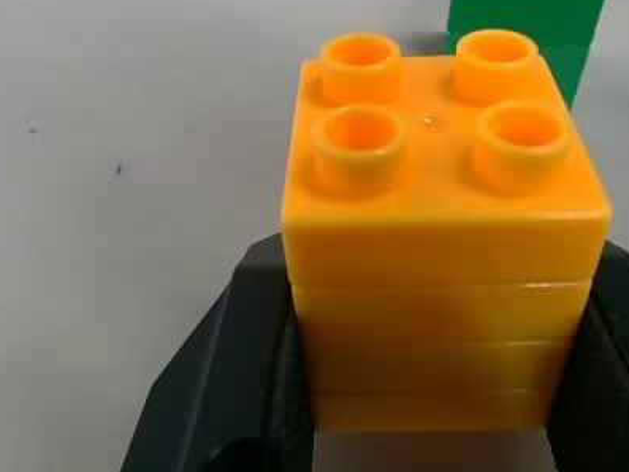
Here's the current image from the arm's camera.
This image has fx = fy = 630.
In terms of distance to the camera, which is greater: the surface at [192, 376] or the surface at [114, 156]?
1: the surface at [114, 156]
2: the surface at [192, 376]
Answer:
1
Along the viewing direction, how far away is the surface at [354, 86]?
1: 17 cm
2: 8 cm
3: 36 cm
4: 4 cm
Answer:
2
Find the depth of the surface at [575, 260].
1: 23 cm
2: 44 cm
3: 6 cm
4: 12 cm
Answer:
3
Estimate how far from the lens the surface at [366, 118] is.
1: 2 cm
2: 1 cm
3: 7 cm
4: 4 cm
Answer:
3
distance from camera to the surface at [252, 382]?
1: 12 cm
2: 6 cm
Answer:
2
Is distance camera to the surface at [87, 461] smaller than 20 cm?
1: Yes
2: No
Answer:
1
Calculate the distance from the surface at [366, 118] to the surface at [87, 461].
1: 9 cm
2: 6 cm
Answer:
2
